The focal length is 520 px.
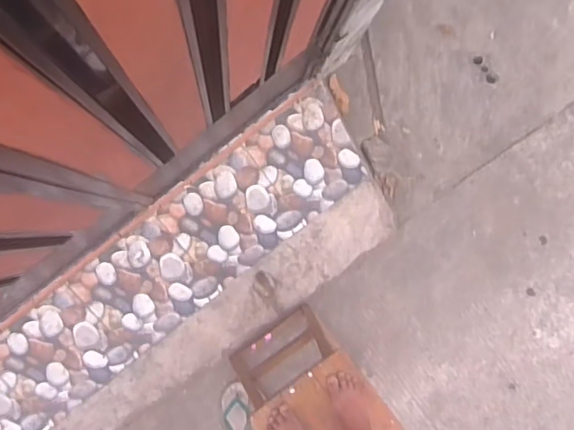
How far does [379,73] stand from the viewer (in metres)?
2.200

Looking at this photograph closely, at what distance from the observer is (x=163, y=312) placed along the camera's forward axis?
1.967m

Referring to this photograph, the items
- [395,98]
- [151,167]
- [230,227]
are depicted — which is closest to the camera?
[151,167]

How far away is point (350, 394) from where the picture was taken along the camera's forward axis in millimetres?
1304

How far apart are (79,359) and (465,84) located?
1.891m

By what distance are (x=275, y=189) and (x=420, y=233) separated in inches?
24.62

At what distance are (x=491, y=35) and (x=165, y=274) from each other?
5.444 feet

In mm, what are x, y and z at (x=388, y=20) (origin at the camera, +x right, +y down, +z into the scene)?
(405, -781, 2177)

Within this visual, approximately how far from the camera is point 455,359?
2.109 meters

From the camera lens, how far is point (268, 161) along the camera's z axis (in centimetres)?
196.4

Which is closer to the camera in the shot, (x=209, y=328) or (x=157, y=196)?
(x=157, y=196)

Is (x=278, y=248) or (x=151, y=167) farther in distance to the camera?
(x=278, y=248)

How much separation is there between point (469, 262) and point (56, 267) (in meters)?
1.593

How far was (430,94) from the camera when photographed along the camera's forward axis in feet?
7.282

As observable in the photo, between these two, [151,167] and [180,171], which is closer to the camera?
[151,167]

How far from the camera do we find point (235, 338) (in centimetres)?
202.3

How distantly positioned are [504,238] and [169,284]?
135.8 cm

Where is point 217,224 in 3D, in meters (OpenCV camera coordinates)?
(-0.264, 0.037, 1.962)

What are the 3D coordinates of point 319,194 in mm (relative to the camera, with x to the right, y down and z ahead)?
(124, -79, 2040)

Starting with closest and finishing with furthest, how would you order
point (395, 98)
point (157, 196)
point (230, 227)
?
point (157, 196), point (230, 227), point (395, 98)

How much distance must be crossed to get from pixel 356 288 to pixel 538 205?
0.832 metres

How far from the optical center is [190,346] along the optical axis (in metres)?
2.001

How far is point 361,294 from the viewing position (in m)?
2.099
